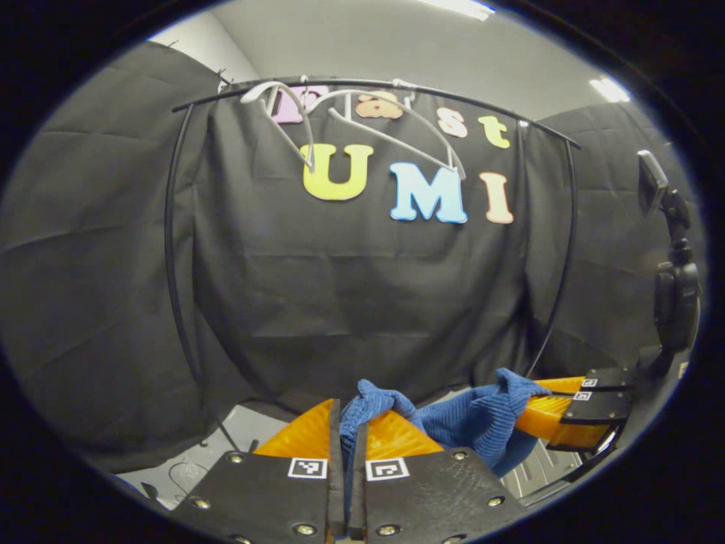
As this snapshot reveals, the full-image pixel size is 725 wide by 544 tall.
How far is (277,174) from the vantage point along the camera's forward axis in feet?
1.52

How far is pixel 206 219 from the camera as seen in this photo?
468 millimetres

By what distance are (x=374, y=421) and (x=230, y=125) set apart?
659mm

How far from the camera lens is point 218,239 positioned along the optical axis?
19.05 inches

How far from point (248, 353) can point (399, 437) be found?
0.62 m

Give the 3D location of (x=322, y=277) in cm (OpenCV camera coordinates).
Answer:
(-9.1, 1.5, 54.0)

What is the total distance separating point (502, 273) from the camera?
58.1cm

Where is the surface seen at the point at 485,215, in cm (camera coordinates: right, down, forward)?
(31.5, -16.2, 54.3)

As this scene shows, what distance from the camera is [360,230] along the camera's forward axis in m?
0.52

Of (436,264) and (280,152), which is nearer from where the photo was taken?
(280,152)

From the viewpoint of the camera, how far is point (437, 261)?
1.813ft

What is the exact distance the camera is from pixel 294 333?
1.871 feet

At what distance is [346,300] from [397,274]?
0.452 feet

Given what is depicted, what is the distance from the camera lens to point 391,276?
0.55 meters

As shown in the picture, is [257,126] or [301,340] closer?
[257,126]

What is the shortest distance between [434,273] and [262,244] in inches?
15.91

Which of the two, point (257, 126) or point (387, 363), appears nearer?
point (257, 126)
